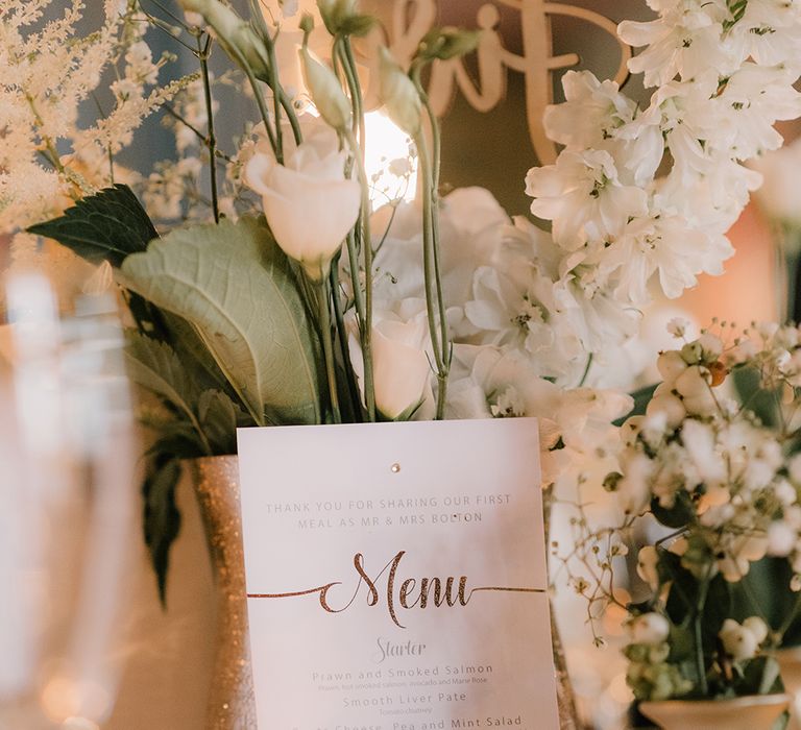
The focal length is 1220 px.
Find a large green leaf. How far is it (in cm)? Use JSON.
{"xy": [238, 312], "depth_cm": 42.4}
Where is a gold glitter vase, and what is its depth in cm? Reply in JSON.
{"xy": [228, 593], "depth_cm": 46.7}
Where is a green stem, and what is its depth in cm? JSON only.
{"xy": [434, 216], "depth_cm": 44.8}
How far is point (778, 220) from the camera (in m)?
0.560
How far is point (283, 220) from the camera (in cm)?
41.1
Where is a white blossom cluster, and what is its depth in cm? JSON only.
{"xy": [487, 327], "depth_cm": 48.3}
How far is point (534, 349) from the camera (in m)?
0.479
